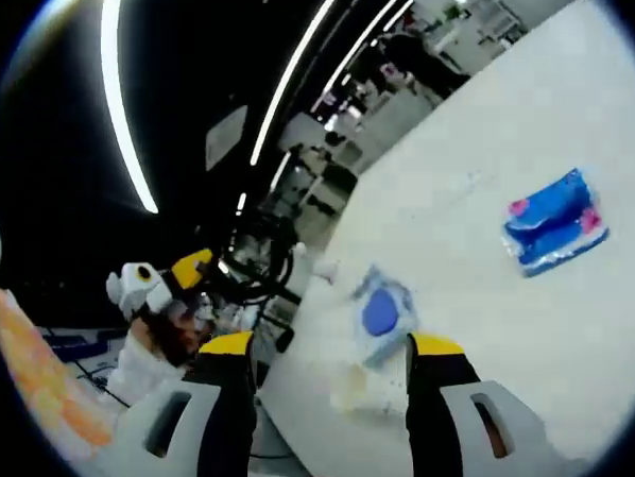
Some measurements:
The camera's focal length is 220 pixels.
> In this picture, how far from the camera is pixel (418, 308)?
12.3 in from the camera.
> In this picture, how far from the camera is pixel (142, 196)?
79.1 in from the camera.
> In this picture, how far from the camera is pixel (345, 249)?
30.5 in from the camera.
